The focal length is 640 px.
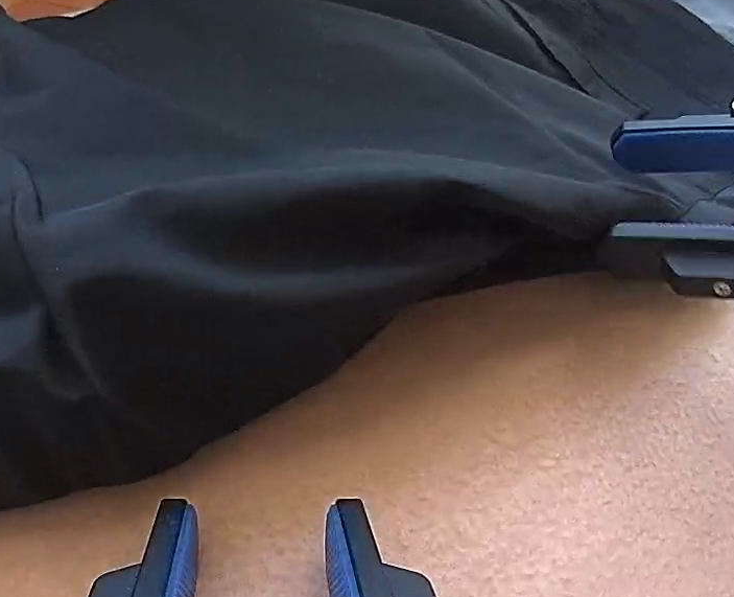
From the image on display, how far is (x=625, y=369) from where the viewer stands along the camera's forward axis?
179 millimetres

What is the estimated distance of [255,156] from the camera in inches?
7.34

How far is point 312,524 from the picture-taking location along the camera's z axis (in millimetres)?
130

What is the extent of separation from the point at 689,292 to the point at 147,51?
20.1 cm

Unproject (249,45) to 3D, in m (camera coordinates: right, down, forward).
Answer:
(-0.042, -0.097, 0.230)

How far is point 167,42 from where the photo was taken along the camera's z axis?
0.740ft

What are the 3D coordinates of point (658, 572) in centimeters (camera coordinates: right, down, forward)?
(7.6, 6.5, 13.9)

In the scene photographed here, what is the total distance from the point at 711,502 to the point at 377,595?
12.2 cm

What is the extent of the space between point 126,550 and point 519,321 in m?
0.121

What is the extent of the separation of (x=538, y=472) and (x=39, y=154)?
6.39 inches

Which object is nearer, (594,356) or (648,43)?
(594,356)

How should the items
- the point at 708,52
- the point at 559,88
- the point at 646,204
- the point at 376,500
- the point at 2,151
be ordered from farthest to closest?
the point at 708,52, the point at 559,88, the point at 646,204, the point at 2,151, the point at 376,500

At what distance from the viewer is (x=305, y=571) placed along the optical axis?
0.123 metres

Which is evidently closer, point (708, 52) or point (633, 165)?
point (633, 165)

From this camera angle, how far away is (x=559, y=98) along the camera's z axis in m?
0.251

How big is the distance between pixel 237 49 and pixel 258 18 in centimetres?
2.8

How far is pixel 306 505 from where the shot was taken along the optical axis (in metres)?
0.133

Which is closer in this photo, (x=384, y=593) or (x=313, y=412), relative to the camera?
(x=384, y=593)

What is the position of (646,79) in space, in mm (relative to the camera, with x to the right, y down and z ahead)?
(156, -119, 314)

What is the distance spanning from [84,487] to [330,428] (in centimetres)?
5.8

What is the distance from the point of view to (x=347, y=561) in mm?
95

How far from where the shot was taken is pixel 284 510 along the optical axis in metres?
0.131

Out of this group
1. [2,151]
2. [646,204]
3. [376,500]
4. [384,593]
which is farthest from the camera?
[646,204]
